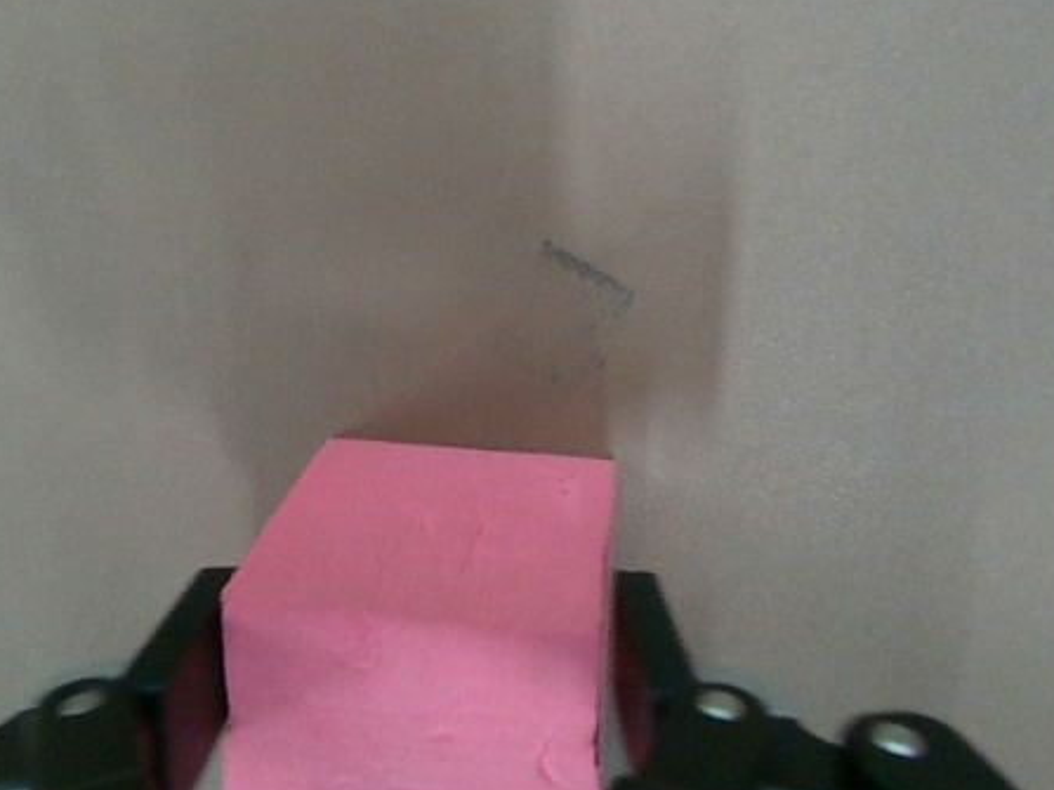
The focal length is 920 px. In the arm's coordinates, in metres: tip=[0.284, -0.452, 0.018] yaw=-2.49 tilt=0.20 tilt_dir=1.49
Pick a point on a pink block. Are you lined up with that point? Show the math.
Pink block: at (416, 609)
Going straight down, the gripper lands at: (426, 645)
Gap right in the picture ≈ 0.004 m
Gap up in the picture ≈ 0.026 m
Picture right, in the arm's axes = (cos(yaw), sin(yaw)) = (cos(-2.49), sin(-2.49)) = (-0.795, -0.606)
Picture up, in the arm's axes = (-sin(yaw), cos(yaw)) = (0.606, -0.795)
Move = gap right × picture right + gap up × picture up = 0.004 × (-0.795, -0.606) + 0.026 × (0.606, -0.795) = (0.013, -0.023) m
New position = tip + move = (0.284, -0.452) + (0.013, -0.023) = (0.297, -0.475) m
Distance to move = √(0.013² + (-0.023)²) = 0.026 m
Lined up (within 0.02 m)? 0.026 ≥ 0.02, so no
